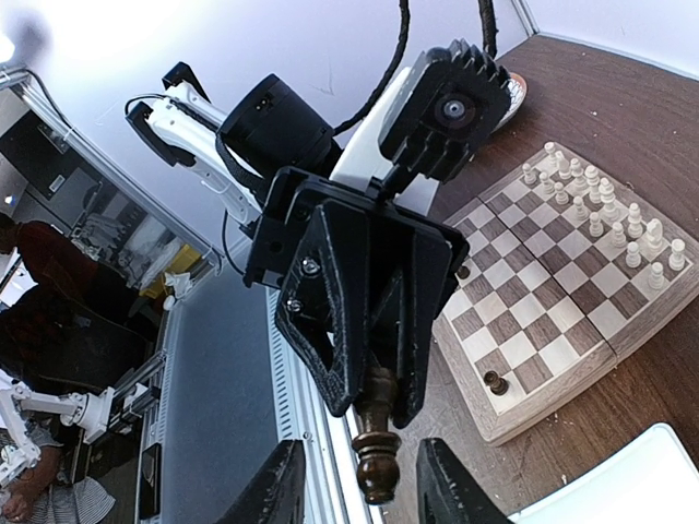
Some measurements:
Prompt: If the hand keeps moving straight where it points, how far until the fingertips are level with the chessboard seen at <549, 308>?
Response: Roughly 22.2 cm ahead of the tips.

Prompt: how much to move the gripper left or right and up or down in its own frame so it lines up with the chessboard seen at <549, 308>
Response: Move 19.1 cm to the right and 9.0 cm down.

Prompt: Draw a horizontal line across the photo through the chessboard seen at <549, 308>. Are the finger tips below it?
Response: Yes.

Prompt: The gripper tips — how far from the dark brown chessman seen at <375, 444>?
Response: Estimated at 0.6 cm.

